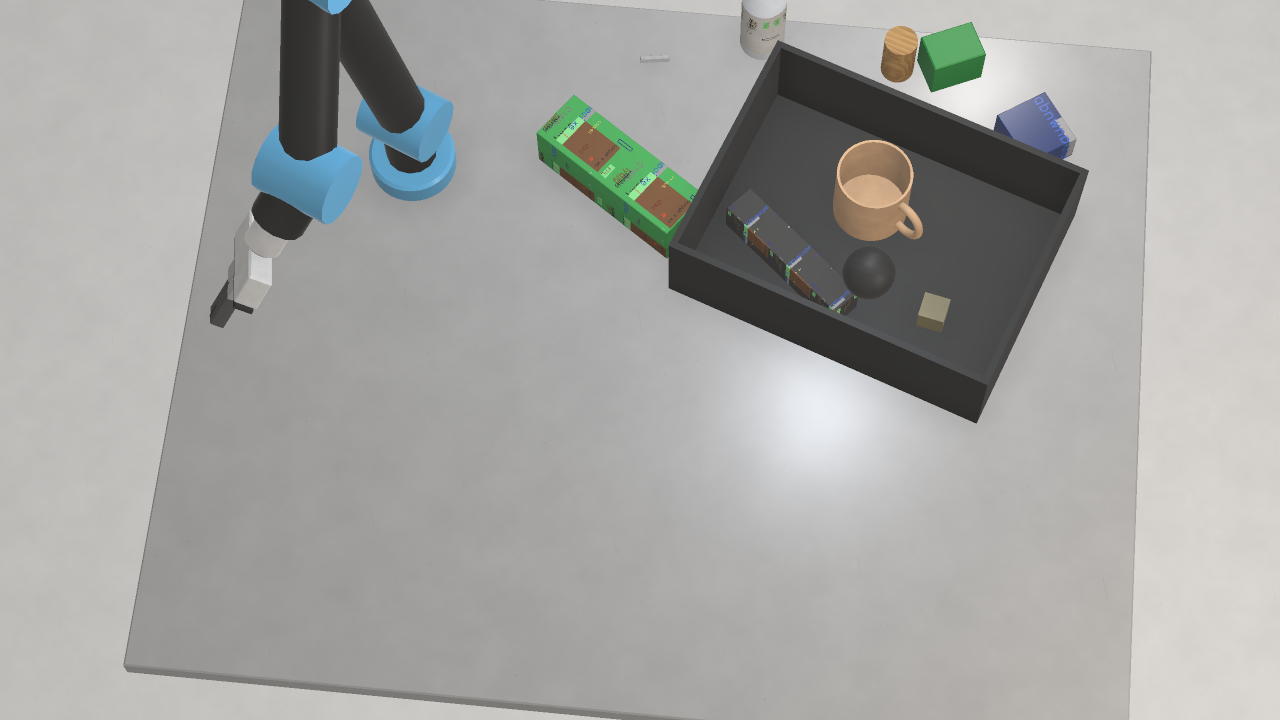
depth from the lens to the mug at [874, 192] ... 3.29 m.
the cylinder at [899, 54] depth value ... 3.29 m.
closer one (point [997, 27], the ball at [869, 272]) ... The ball at [869, 272].
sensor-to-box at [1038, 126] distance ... 3.28 m.
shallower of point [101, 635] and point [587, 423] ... Point [587, 423].
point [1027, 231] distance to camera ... 3.27 m.
